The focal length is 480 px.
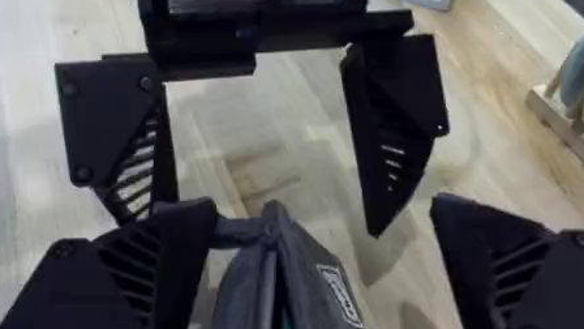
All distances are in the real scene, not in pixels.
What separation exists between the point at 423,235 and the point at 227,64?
182 millimetres

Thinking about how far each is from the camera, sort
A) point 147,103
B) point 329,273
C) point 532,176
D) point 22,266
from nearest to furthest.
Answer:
point 147,103
point 329,273
point 22,266
point 532,176

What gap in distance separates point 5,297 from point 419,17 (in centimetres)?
40.9

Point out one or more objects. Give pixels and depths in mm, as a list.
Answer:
- pouch (277, 298): 218 mm

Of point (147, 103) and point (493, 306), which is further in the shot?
point (147, 103)

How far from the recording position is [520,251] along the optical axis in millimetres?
136

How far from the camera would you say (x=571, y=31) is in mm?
468

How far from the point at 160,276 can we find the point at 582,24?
20.00 inches

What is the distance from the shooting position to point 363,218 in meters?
0.328

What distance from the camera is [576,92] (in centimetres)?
35.4

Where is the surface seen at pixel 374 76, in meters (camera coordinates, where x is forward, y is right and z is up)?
(0.229, 0.040, 0.042)

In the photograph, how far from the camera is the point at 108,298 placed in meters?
0.122

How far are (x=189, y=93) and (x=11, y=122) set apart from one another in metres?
0.130

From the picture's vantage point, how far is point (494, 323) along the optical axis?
11.7 centimetres

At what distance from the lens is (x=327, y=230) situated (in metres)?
0.322

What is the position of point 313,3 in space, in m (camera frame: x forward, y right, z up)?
(0.209, 0.010, 0.070)

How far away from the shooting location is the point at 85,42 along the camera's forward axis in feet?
1.384

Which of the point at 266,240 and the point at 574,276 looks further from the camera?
the point at 266,240
